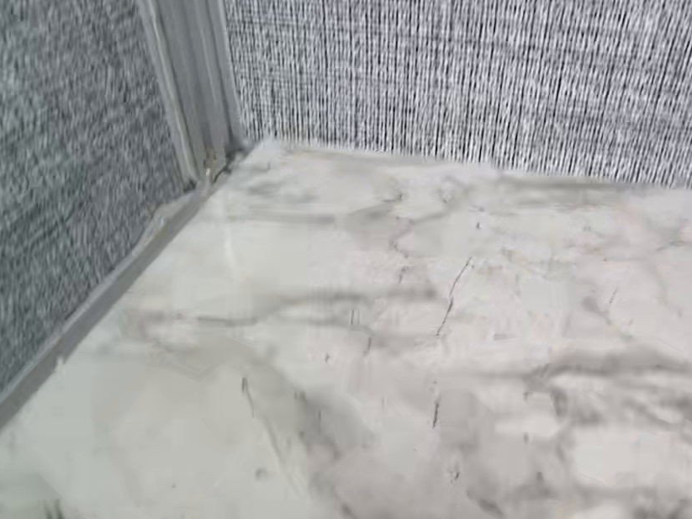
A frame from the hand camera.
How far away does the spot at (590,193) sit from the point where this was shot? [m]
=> approx. 0.391 m
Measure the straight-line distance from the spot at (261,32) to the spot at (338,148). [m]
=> approx. 0.105 m
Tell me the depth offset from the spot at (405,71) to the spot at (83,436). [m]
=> approx. -0.220 m
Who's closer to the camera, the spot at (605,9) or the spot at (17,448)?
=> the spot at (17,448)
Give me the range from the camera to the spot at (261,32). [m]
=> approx. 0.486 m
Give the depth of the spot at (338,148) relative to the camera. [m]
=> approx. 0.457 m
